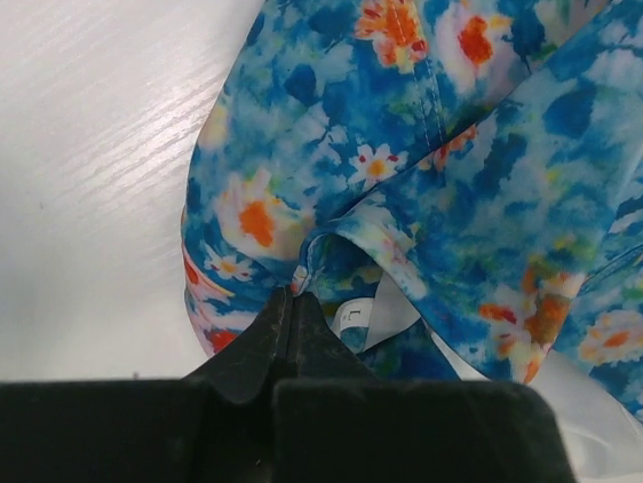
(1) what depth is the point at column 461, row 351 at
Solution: 15.9 centimeters
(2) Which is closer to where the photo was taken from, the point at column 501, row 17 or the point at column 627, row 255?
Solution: the point at column 501, row 17
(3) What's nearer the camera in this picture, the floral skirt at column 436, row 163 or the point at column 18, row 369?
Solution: the floral skirt at column 436, row 163
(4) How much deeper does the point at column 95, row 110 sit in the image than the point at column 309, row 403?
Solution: 14.5 centimeters
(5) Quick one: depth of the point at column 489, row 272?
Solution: 16.5 centimeters
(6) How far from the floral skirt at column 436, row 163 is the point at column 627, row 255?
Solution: 9.7 centimeters
